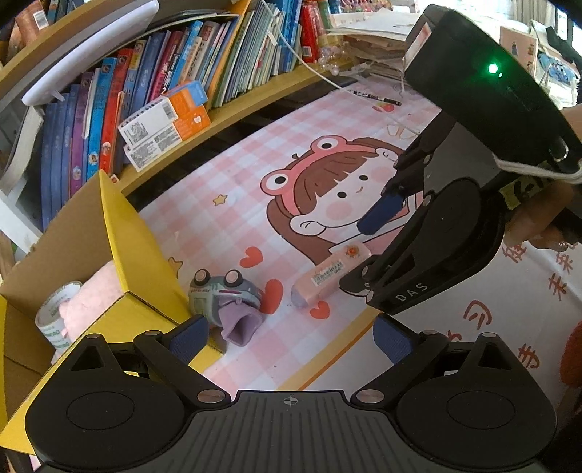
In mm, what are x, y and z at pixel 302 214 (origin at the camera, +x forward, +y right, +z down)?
(285, 11, -39)

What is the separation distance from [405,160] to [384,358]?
0.15 meters

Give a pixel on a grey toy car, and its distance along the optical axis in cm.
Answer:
(221, 295), 20.2 cm

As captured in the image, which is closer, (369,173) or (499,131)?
(499,131)

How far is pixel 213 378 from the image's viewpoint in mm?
202

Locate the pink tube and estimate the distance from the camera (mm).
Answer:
(331, 270), 217 mm

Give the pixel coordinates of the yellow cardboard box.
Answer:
(120, 232)

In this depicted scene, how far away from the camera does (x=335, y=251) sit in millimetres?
248

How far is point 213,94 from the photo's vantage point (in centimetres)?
41.7

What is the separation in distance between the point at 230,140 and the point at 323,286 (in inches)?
18.62

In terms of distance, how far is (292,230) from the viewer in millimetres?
275

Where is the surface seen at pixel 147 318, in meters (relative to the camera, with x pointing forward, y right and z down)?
(0.136, -0.083, 0.038)

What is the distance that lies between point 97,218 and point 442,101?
0.34 meters

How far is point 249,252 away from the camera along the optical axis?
27.1 cm

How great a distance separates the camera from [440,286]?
11.0cm

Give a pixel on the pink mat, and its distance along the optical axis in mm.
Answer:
[232, 164], 375 mm

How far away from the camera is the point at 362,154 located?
0.32 m

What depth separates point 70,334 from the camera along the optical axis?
16.6cm

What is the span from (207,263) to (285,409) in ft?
0.78

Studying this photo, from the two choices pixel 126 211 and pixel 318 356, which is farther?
pixel 126 211

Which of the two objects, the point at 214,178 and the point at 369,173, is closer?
the point at 369,173
